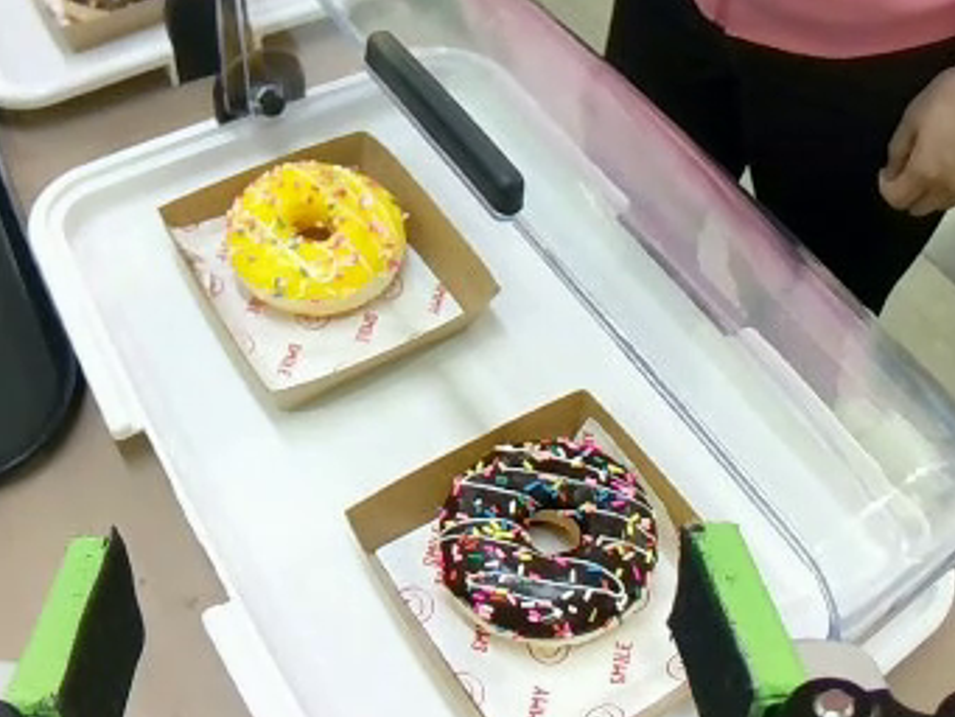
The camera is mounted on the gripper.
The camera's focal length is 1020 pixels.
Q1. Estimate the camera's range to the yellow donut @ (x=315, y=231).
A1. Around 53.4 cm.

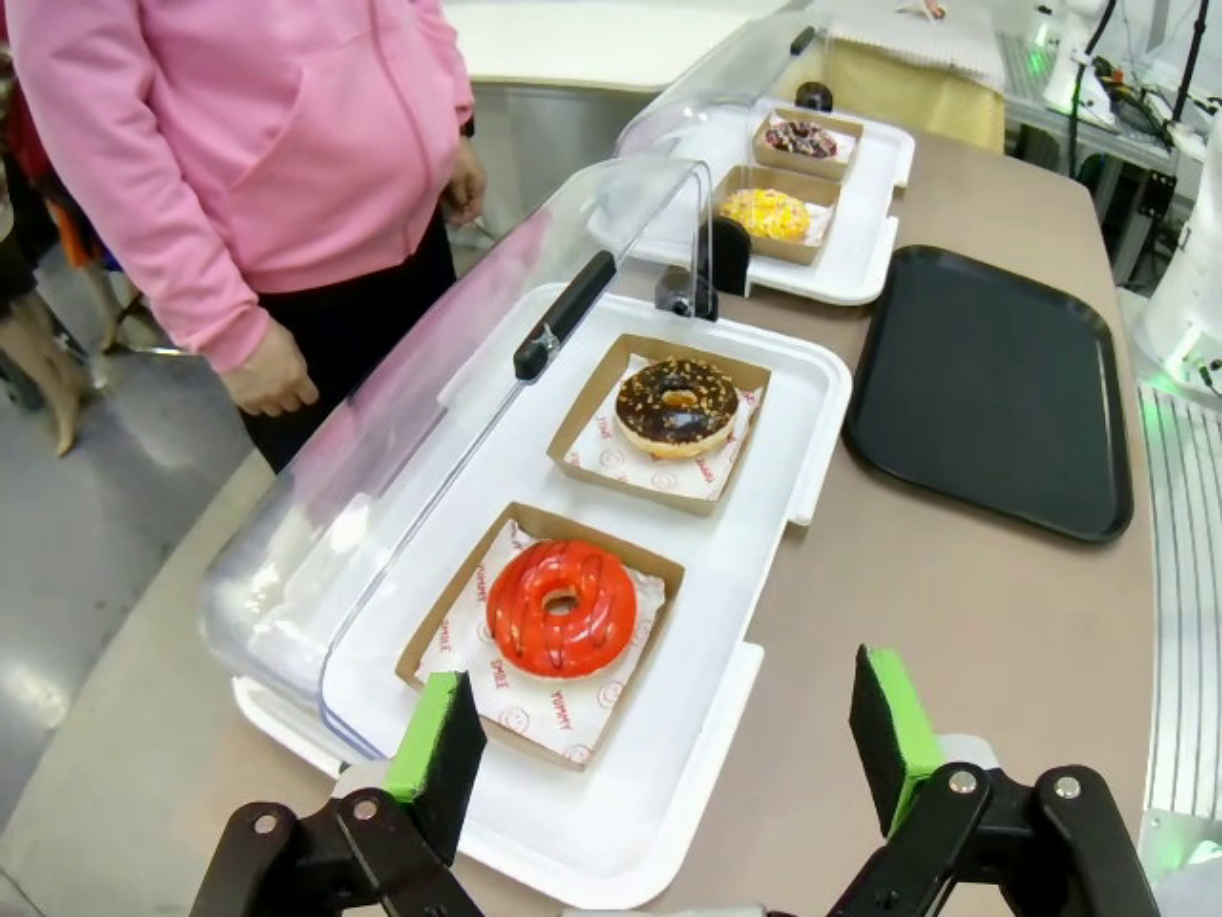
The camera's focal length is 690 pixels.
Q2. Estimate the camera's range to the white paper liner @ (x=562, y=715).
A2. Around 40.3 cm.

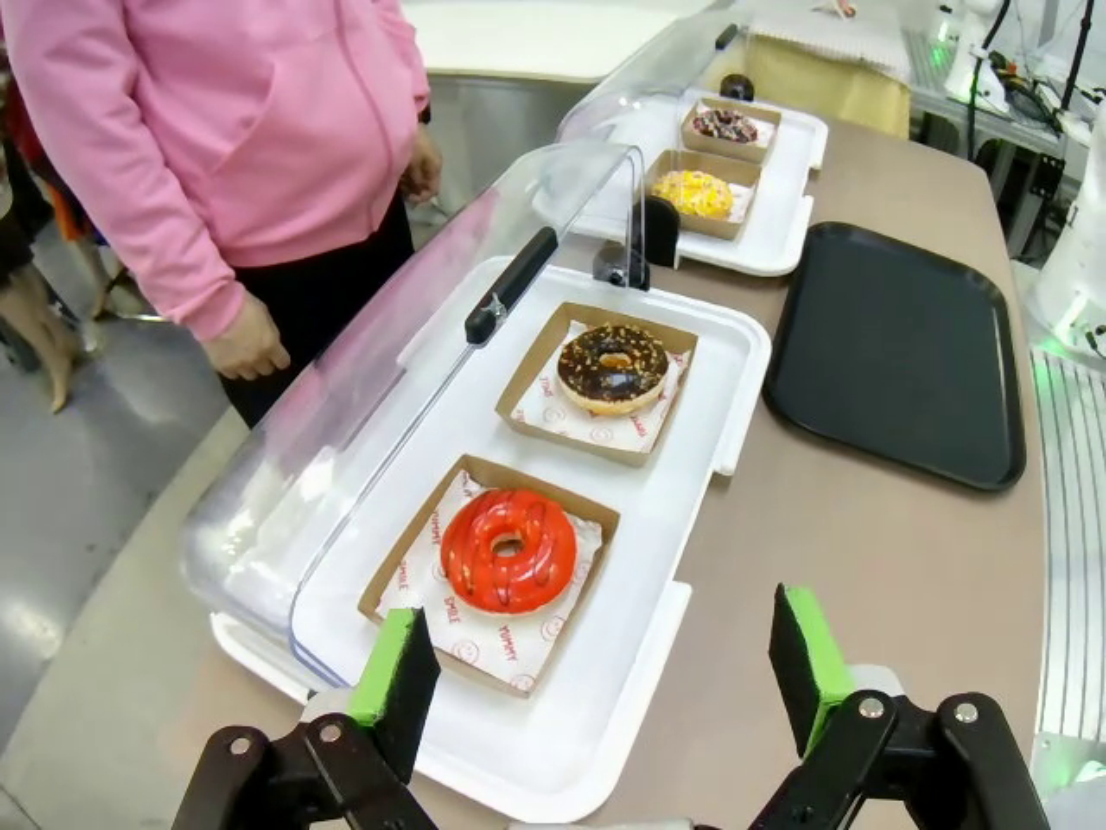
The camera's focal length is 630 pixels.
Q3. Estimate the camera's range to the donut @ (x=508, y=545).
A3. Around 42.9 cm.

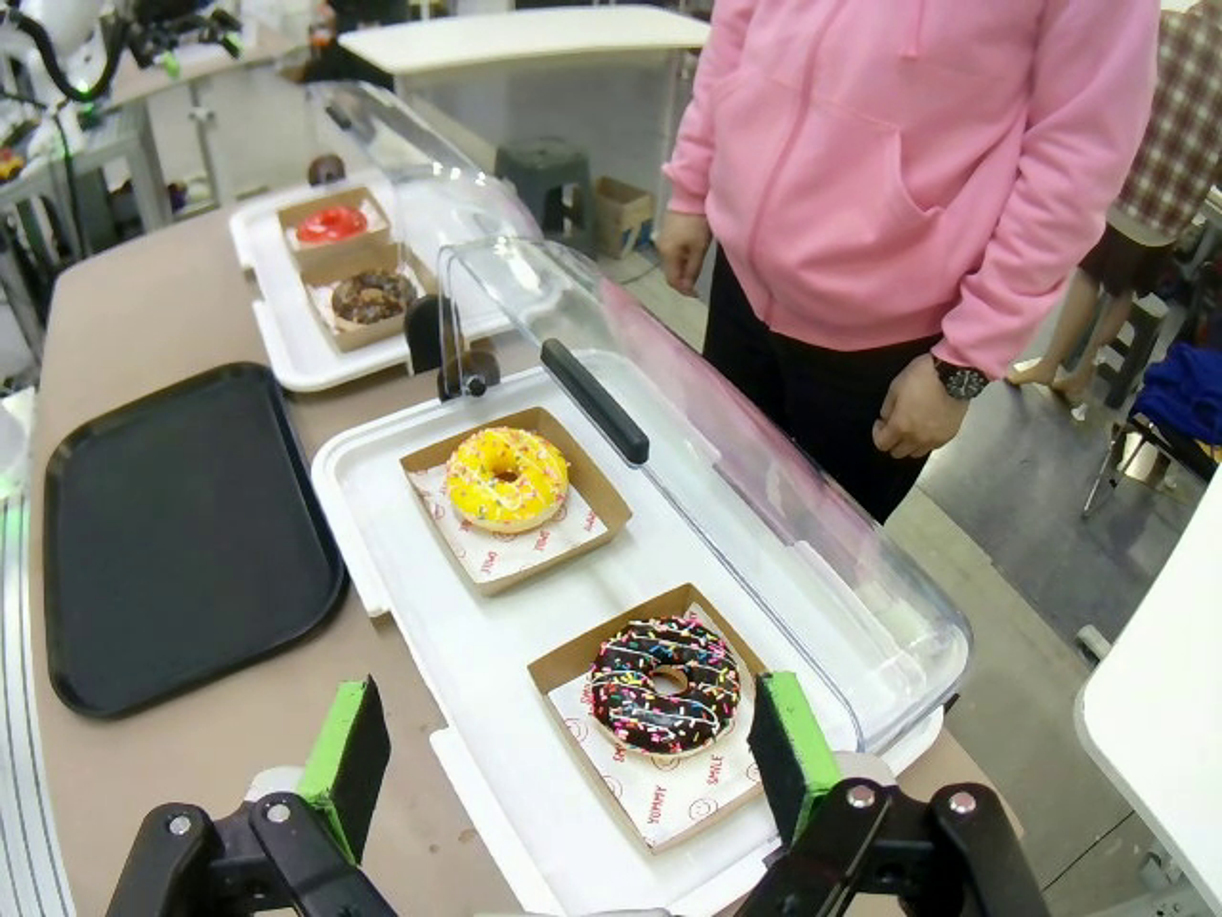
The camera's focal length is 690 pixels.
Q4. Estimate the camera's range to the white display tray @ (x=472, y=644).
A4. Around 45.5 cm.

